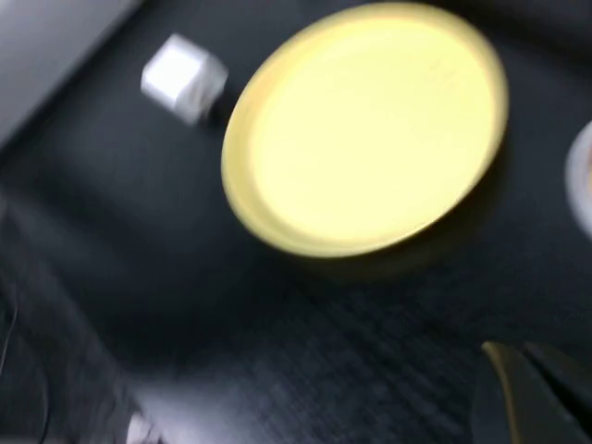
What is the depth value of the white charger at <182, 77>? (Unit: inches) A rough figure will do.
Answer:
17 in, roughly.
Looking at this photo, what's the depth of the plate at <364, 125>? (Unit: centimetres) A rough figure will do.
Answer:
Its depth is about 39 cm.
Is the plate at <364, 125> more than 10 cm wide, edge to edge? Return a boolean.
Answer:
true
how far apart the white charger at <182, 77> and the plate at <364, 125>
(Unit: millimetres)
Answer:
Estimated: 153 mm.
